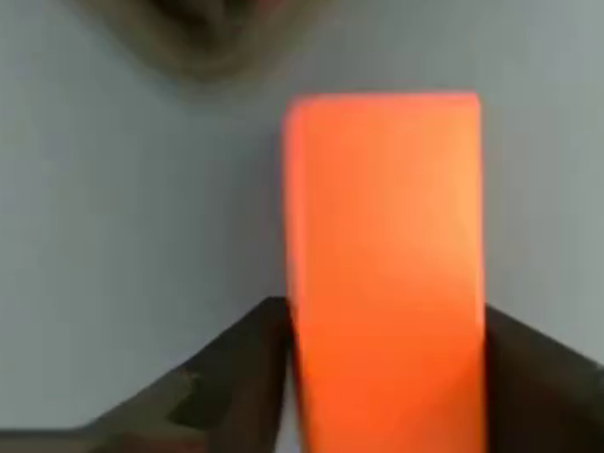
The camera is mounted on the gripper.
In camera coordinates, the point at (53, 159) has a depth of 0.106 meters.
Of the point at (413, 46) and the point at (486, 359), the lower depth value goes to the point at (486, 359).
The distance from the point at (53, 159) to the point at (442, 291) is 0.076 meters.
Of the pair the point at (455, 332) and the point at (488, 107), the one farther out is the point at (488, 107).
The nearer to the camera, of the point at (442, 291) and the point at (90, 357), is the point at (442, 291).
